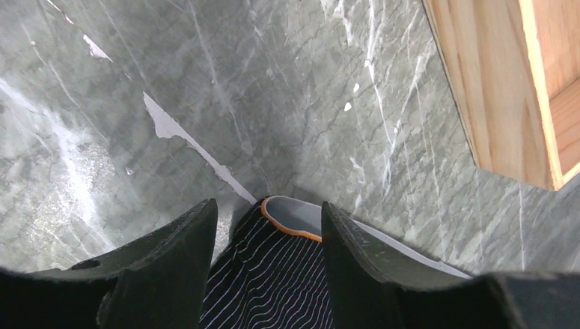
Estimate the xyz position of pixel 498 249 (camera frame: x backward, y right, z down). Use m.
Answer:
(-0.254, 0.164, 0.067)

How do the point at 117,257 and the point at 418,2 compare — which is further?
the point at 418,2

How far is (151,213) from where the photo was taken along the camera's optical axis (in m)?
0.15

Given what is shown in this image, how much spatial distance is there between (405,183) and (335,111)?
69mm

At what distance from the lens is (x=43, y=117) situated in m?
0.12

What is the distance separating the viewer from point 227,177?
0.16 m

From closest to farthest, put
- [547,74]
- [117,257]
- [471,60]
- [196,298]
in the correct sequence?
1. [117,257]
2. [196,298]
3. [471,60]
4. [547,74]

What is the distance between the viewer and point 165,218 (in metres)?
0.15

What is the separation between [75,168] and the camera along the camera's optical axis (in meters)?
0.13

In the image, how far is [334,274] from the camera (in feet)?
0.35

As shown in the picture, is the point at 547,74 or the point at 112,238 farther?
the point at 547,74

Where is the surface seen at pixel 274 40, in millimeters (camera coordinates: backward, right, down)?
(-148, -7, -57)

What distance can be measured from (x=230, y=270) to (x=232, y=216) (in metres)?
0.03

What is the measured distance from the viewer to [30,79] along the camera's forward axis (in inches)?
4.67

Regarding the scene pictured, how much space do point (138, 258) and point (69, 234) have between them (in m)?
0.08

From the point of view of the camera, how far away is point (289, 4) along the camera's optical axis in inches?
5.77

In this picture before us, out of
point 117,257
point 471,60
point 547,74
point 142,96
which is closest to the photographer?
point 117,257

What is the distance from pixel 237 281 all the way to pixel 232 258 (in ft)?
0.05

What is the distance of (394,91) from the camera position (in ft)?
0.59

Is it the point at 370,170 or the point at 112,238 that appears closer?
the point at 112,238

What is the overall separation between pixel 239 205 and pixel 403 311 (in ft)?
0.40

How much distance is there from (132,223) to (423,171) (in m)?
0.17

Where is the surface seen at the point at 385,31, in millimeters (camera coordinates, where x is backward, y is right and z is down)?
(-168, 49, -68)
